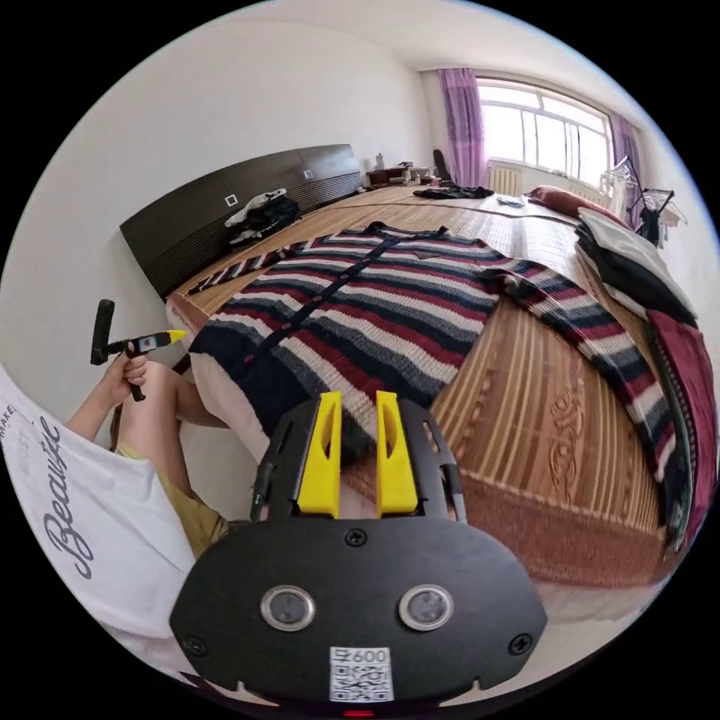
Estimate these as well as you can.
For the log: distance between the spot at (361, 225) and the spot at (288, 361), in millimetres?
689 mm
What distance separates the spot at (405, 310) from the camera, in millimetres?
335 mm
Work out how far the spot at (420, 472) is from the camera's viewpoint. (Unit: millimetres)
68 mm
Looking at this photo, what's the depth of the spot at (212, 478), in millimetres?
822 mm
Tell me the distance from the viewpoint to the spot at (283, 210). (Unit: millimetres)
945 mm
